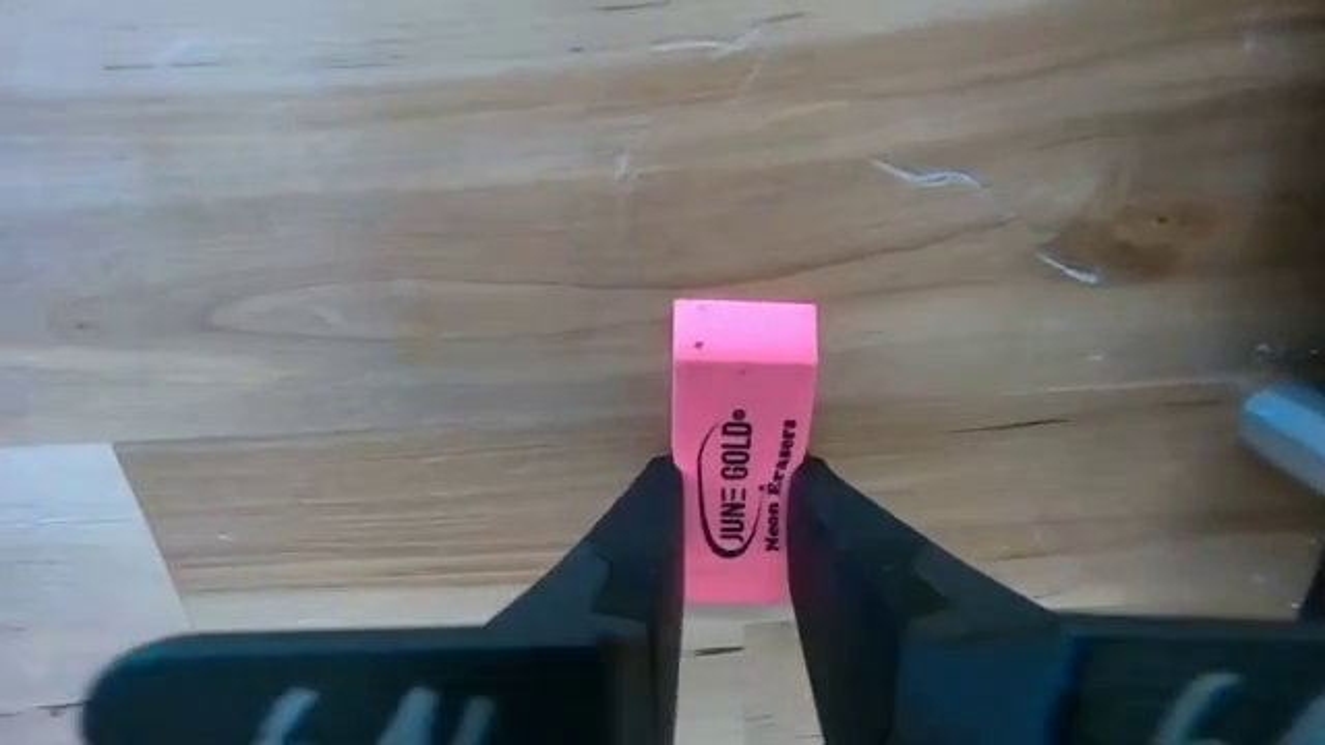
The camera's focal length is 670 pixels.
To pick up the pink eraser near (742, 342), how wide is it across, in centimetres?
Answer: 1.9 cm
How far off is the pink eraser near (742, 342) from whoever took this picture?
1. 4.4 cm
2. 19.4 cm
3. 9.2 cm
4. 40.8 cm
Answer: 3
